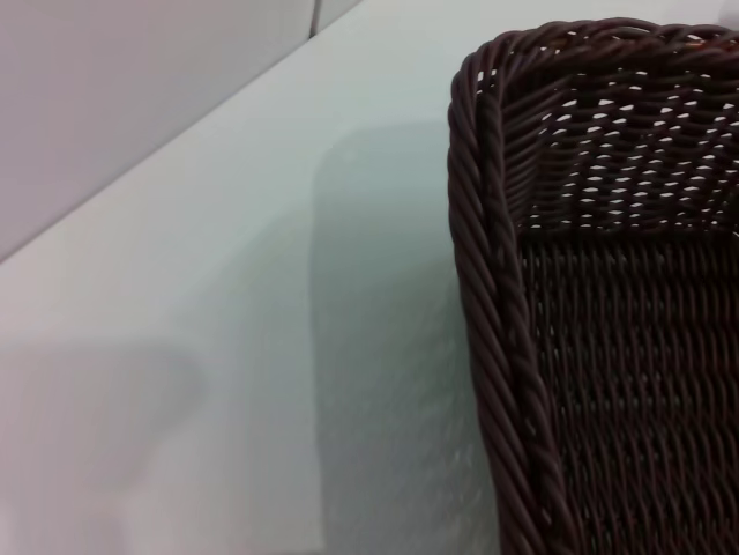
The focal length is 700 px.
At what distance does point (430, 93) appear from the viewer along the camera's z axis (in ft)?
1.190

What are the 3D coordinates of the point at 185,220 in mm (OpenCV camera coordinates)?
(-77, -26, 308)

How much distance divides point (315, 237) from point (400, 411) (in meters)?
0.086

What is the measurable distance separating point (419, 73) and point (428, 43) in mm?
21

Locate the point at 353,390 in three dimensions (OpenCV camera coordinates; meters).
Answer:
(-0.003, 0.046, 0.293)

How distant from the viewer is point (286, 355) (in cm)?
29.3

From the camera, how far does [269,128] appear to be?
13.17 inches

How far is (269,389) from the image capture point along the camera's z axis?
0.940 feet

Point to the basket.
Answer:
[508, 290]

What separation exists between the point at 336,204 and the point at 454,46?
0.119m

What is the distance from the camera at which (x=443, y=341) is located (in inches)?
12.24

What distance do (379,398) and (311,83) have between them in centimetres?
15.9

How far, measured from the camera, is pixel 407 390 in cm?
29.8

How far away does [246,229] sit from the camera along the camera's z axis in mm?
312

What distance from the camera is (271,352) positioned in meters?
0.293
